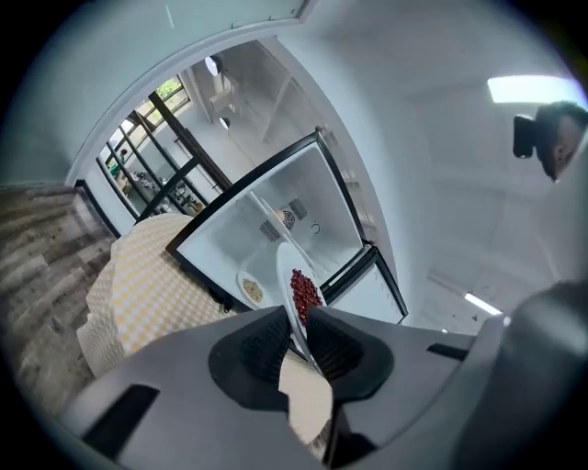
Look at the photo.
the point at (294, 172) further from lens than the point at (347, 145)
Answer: no
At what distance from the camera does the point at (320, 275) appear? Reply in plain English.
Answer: The scene depth at the point at (320, 275) is 47.3 cm.
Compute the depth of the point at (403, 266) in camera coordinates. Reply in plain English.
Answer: From where the picture was taken, the point at (403, 266) is about 219.7 cm away.
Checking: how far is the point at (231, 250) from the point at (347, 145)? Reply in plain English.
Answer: The estimated distance from the point at (347, 145) to the point at (231, 250) is 149.9 cm.
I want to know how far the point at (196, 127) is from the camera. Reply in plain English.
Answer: The depth of the point at (196, 127) is 349.2 cm.
